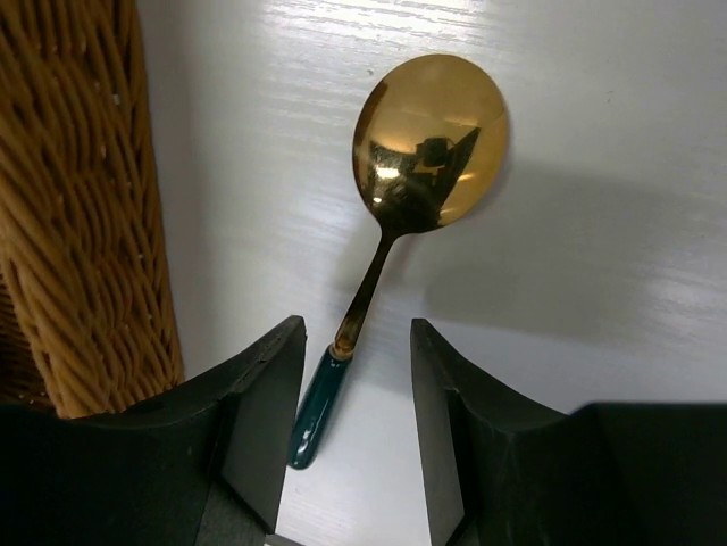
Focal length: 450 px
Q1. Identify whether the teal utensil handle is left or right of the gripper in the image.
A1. left

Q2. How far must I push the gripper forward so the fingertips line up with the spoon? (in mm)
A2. 22

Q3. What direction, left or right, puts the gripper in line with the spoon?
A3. right

